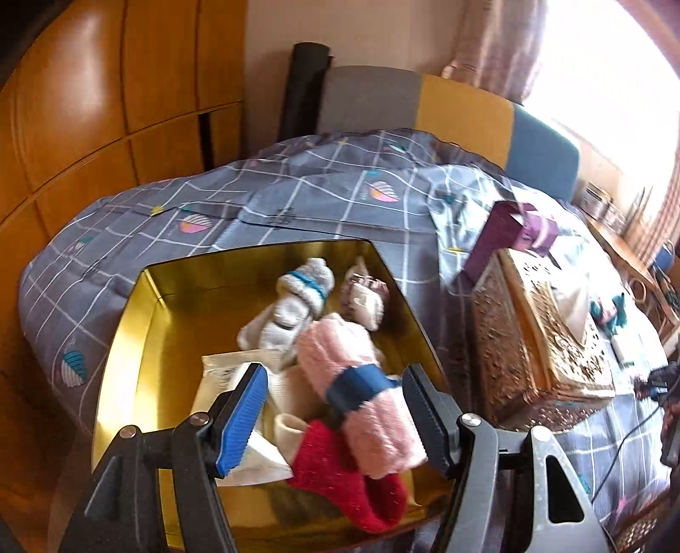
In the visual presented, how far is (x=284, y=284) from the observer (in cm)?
24.6

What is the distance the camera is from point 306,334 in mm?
196

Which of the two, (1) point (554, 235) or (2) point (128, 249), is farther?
(2) point (128, 249)

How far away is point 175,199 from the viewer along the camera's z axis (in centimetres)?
47.7

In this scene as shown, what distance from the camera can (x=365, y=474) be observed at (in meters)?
0.134

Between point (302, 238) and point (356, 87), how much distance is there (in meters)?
0.825

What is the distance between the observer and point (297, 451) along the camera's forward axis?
0.145 metres

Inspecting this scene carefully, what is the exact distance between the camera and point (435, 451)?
0.069m

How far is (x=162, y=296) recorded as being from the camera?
10.89 inches

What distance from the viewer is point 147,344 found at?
23.2 cm

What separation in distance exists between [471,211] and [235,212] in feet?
1.553

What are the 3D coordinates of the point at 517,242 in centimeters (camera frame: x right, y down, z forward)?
(21.7, -6.4, 24.9)

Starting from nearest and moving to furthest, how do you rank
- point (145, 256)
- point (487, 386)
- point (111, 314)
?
1. point (487, 386)
2. point (111, 314)
3. point (145, 256)

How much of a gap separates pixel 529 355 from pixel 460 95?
1.009 metres

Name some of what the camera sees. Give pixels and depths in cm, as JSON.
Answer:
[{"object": "red sock", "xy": [344, 476], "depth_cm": 13.3}, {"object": "embossed gold case", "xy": [539, 340], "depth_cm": 14.5}, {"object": "pink rolled towel", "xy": [361, 391], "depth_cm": 16.0}]

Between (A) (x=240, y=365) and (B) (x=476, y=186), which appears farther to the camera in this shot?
(B) (x=476, y=186)

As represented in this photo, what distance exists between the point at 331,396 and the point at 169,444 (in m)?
0.122

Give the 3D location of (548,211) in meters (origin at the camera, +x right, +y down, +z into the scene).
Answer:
(0.291, -0.117, 0.252)
